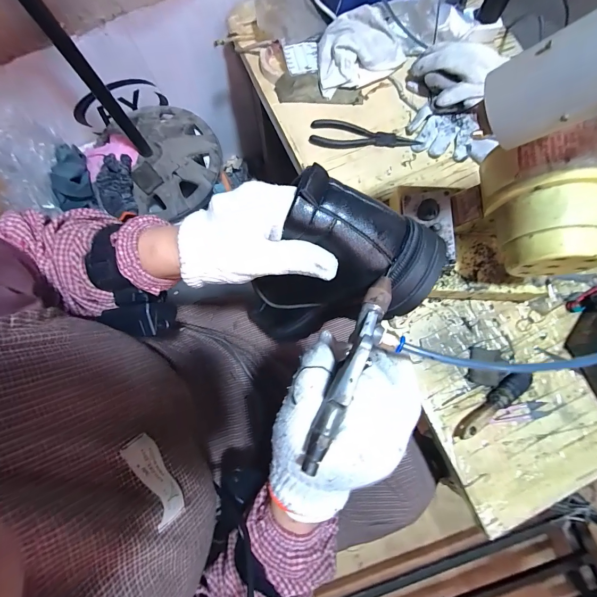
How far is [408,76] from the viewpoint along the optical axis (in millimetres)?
581

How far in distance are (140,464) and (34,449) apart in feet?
0.211

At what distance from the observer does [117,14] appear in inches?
22.58

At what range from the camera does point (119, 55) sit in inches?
24.40

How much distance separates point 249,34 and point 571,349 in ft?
2.592

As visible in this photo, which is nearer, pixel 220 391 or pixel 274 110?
pixel 220 391

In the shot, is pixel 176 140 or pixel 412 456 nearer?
pixel 412 456

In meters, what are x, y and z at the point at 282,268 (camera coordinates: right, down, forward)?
(-0.011, -0.021, 0.225)

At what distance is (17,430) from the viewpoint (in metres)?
0.167

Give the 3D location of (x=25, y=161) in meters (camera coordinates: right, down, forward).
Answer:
(-0.567, -0.285, 0.647)

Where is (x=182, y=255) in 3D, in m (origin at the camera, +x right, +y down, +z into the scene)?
(-0.085, -0.031, 0.227)

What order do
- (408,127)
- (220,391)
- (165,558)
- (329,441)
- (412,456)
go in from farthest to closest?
(408,127) > (412,456) > (220,391) > (165,558) > (329,441)

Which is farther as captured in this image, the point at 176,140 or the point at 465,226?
the point at 176,140

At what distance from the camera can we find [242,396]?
1.393 ft

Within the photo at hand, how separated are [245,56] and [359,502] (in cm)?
79.9

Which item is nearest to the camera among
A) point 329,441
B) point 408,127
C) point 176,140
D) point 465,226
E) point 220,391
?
point 329,441

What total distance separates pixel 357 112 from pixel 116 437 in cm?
61.8

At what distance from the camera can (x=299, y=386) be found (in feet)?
0.666

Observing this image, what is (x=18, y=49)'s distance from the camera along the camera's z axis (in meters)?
0.537

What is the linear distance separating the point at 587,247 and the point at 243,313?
0.421 metres

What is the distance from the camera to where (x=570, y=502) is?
2.489 feet

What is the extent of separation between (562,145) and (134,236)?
1.364ft

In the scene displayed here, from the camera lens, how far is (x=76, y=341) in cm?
22.0
